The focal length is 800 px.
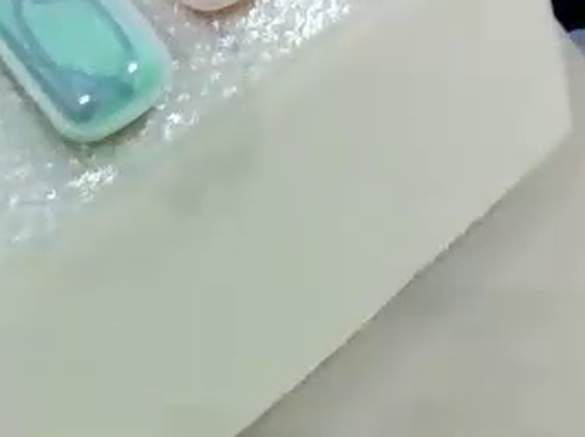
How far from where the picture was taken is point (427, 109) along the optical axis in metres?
0.33

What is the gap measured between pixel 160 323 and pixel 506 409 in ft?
0.66

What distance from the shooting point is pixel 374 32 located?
0.993 ft

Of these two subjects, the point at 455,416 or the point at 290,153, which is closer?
the point at 290,153

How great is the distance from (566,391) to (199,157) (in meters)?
0.25

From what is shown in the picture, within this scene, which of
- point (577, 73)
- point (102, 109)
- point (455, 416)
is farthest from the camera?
point (577, 73)

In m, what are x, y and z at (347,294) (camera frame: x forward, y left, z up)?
(0.339, -0.024, -0.032)

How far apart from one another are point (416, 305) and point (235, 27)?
159mm

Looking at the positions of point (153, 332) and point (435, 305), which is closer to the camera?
point (153, 332)

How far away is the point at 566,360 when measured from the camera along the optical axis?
40.7 centimetres

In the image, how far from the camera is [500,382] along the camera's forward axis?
0.39m

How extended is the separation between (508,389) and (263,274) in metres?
0.16

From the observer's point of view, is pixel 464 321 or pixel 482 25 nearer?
pixel 482 25

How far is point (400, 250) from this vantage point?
35.1 cm

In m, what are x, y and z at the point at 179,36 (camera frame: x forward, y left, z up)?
(0.369, 0.051, 0.087)

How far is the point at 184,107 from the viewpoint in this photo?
361 mm

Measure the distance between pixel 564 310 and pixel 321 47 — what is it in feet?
0.69

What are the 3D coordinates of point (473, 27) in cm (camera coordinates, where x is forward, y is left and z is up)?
(33.7, -8.0, 8.4)

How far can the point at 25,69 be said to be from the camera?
33.1cm

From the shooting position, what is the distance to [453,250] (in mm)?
400

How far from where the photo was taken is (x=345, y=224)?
12.75 inches

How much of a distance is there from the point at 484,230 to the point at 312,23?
0.14 meters

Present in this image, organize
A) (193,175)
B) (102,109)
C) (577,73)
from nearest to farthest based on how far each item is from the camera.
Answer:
(193,175) < (102,109) < (577,73)
